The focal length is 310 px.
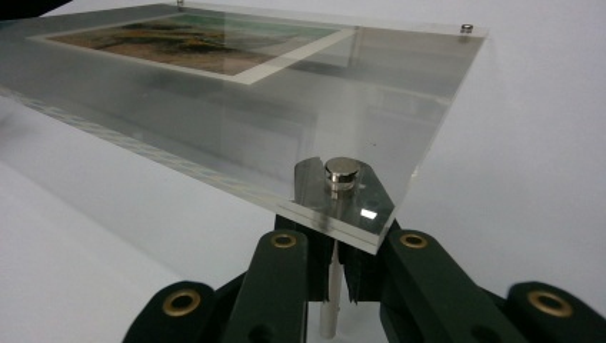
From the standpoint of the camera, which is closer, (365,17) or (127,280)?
(127,280)

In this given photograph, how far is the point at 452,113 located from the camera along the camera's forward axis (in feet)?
0.586

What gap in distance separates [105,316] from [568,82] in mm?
269

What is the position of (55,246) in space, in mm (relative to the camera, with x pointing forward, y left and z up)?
(155, 124, -38)

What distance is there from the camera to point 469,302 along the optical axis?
51mm

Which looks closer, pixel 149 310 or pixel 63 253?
pixel 149 310

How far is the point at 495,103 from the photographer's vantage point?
0.587 ft

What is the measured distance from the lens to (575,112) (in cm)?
16.6

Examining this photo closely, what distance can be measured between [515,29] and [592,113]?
3.93 inches

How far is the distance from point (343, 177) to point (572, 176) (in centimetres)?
12.8

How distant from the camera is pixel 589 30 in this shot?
21.4 centimetres

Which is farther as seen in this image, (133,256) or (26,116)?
(26,116)

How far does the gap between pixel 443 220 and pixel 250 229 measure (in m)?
0.087

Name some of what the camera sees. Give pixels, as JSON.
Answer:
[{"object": "matching post", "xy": [328, 303]}]

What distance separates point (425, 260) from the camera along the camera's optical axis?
0.064m

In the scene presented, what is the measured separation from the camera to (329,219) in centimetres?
7.3

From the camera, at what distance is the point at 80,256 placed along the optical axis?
14.8 cm

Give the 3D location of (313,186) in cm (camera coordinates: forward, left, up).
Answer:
(8.2, -0.3, -0.4)
